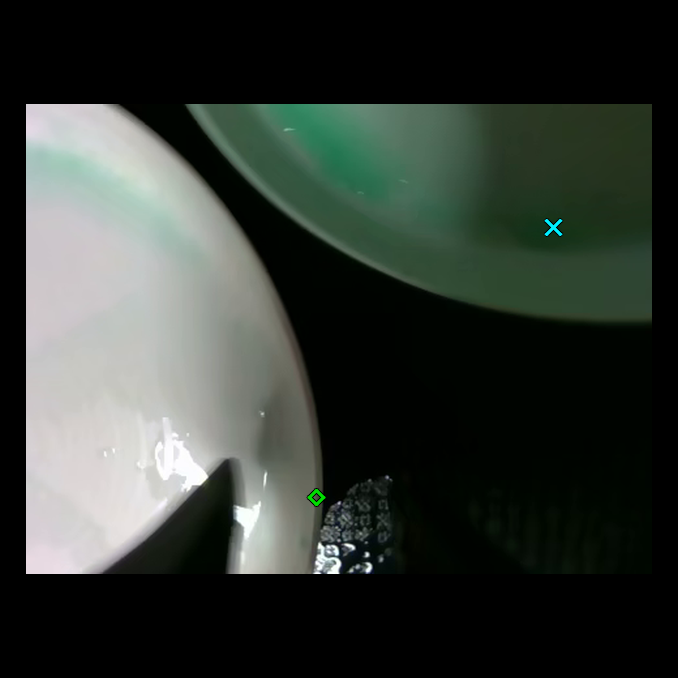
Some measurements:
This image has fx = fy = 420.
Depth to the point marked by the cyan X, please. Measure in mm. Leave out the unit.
92
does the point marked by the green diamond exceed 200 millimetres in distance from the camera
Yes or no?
no
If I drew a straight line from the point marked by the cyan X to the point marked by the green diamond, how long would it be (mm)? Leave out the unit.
81
